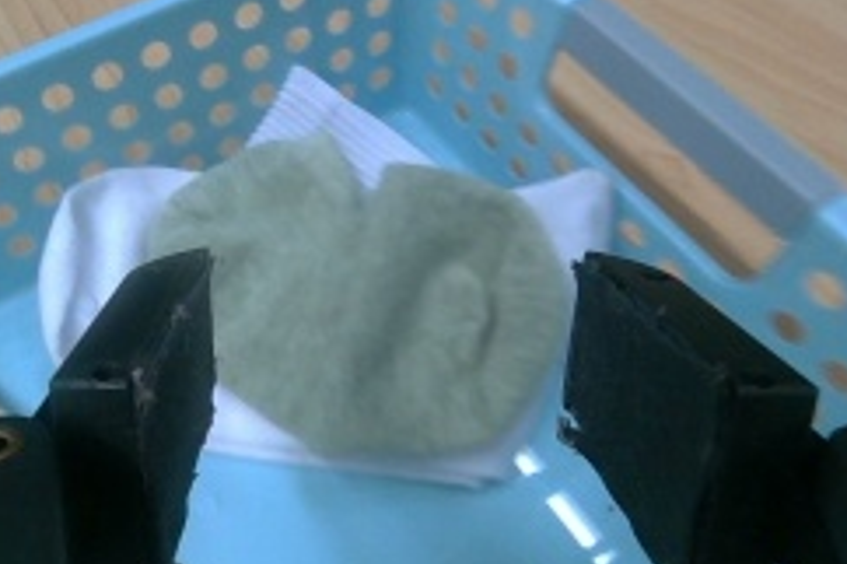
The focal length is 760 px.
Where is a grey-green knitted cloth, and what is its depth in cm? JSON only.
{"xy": [393, 317], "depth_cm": 20.6}
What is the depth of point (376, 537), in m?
0.207
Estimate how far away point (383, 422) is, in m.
0.203
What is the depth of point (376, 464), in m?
0.211
